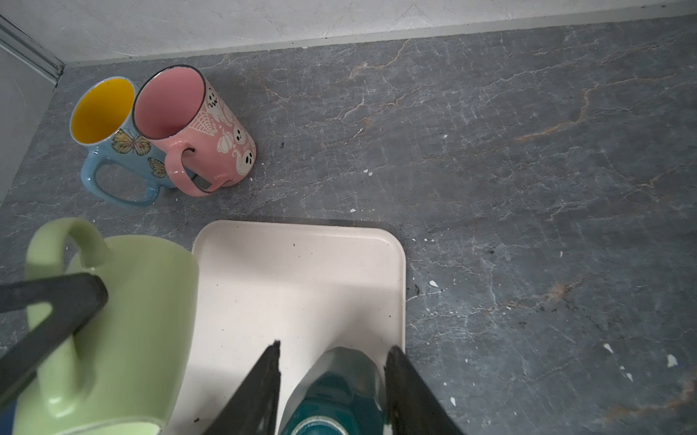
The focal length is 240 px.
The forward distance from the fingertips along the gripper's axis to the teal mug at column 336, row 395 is 37mm.
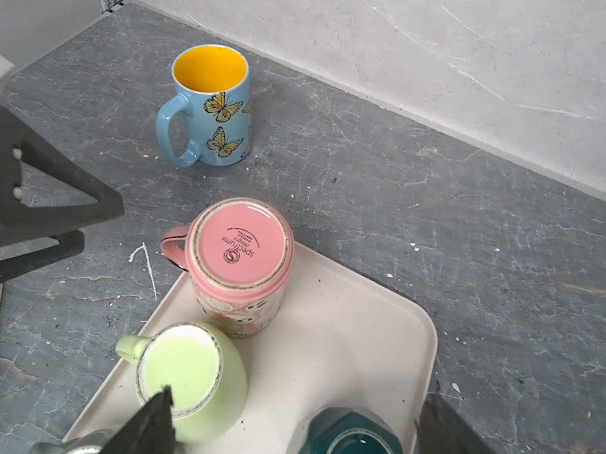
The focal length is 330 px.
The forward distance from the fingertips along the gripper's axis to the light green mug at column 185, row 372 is 94mm.
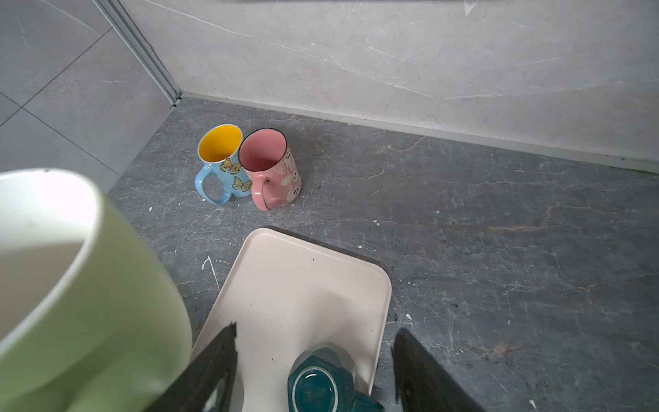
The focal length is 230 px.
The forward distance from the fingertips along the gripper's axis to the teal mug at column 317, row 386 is 71mm.
